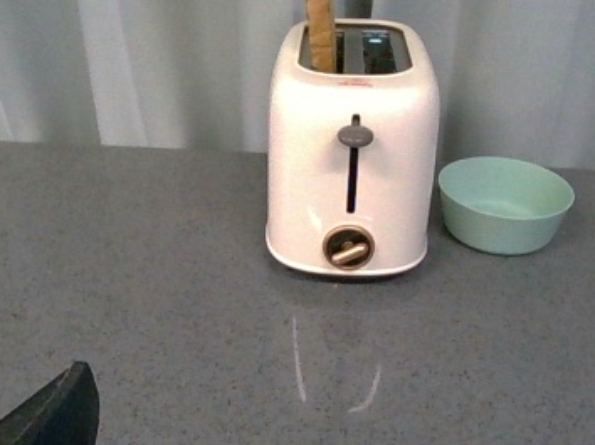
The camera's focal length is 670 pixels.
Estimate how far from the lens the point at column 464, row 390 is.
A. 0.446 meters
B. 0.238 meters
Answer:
A
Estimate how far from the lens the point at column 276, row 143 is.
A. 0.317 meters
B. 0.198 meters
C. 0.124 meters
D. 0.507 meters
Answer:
D
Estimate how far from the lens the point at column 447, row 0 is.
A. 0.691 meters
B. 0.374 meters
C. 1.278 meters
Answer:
A
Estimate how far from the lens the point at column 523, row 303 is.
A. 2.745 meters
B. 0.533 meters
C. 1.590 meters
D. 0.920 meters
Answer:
B
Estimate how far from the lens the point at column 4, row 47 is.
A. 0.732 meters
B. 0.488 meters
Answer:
A
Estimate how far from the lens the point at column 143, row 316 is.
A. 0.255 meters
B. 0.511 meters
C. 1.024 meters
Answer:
B
